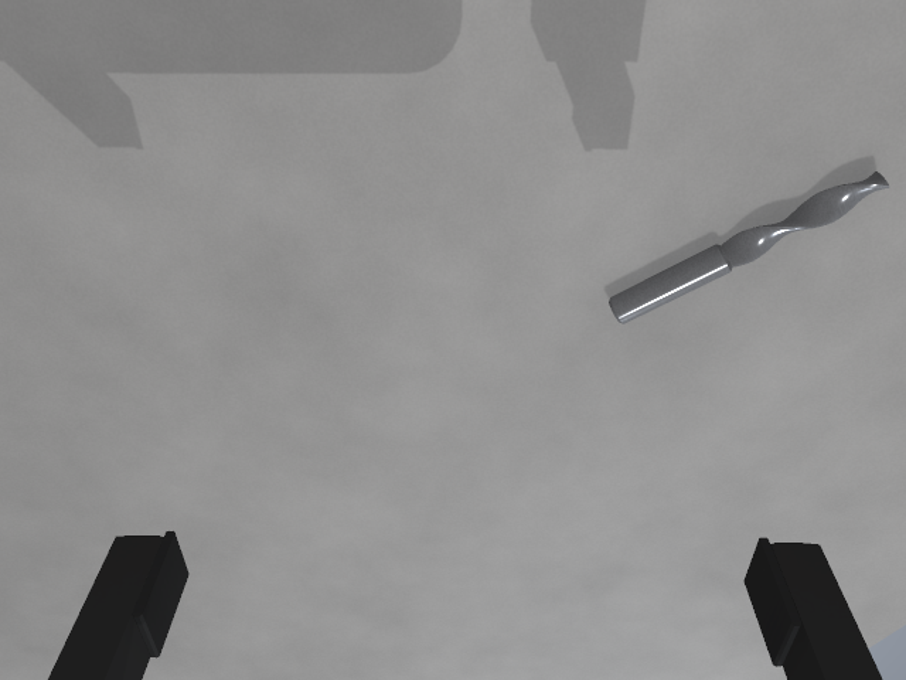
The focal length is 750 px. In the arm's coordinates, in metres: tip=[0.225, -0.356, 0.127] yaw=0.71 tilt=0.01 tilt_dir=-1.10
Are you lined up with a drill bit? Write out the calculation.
Drill bit: at (739, 250)
Going straight down, the gripper lands at: (467, 272)
Offset right in the picture ≈ 0.074 m
Offset up in the picture ≈ 0.011 m
Picture right, in the arm's axes = (cos(yaw), sin(yaw)) = (cos(0.71), sin(0.71)) = (0.758, 0.652)
Picture up, in the arm's axes = (-sin(yaw), cos(yaw)) = (-0.652, 0.758)
Move = offset right * picture right + offset up * picture up = 0.074 * (0.758, 0.652) + 0.011 * (-0.652, 0.758) = (0.049, 0.057) m
Goal = tip + move = (0.225, -0.356) + (0.049, 0.057) = (0.274, -0.299) m
Length of the move = sqrt(0.049^2 + 0.057^2) = 0.075 m
Lined up (within 0.02 m)? 0.075 >= 0.02, so no
